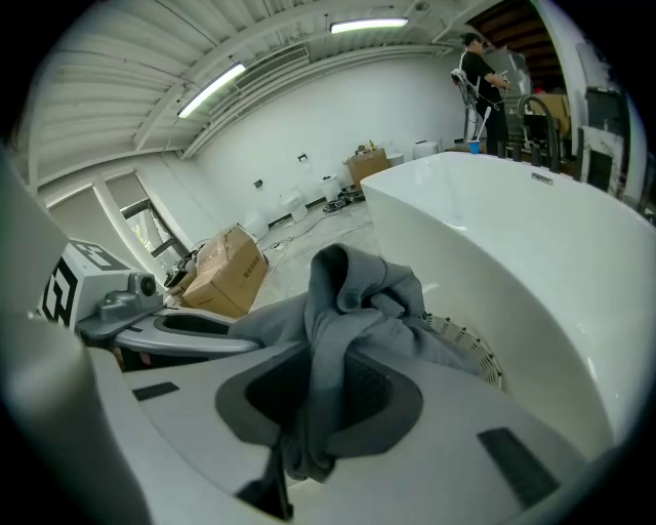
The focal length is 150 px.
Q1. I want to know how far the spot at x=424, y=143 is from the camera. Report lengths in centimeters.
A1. 233 centimeters

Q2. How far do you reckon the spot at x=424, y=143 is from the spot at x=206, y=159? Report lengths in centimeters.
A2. 478 centimeters

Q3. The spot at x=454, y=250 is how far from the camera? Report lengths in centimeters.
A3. 27 centimeters

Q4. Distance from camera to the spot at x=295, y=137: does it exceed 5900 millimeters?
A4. no

